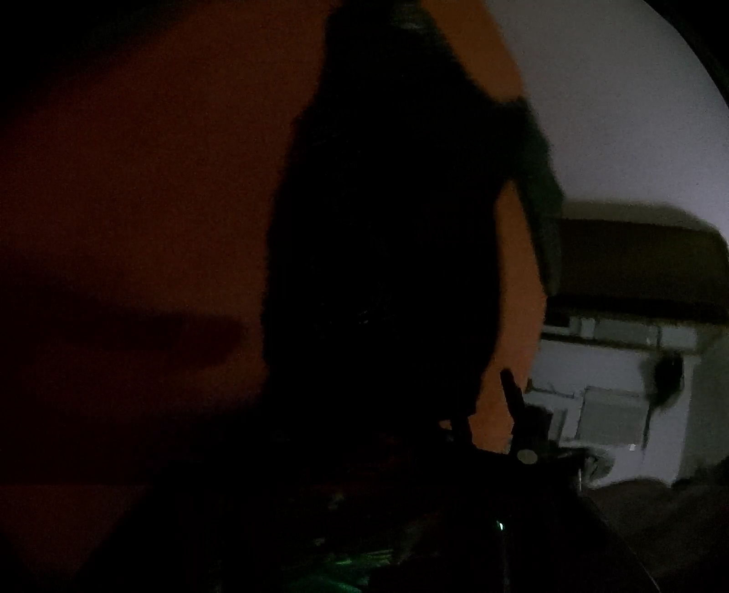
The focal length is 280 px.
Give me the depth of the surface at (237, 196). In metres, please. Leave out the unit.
0.186

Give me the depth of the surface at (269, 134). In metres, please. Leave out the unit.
0.194

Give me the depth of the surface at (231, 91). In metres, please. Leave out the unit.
0.159

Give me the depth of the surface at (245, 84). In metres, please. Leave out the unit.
0.166

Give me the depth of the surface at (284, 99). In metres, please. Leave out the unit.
0.195

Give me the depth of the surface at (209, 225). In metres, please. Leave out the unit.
0.174

